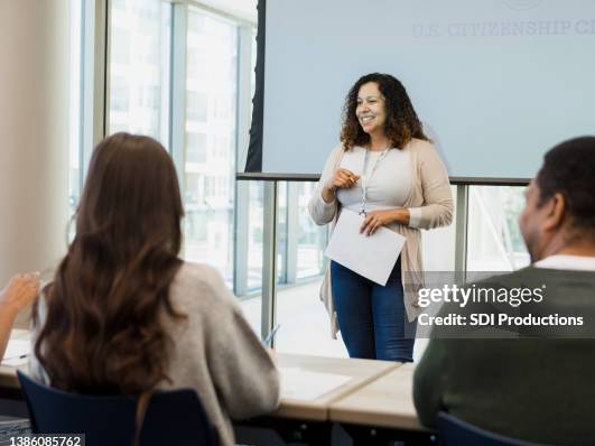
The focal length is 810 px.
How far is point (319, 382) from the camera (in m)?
1.896
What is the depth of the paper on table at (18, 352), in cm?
223.8
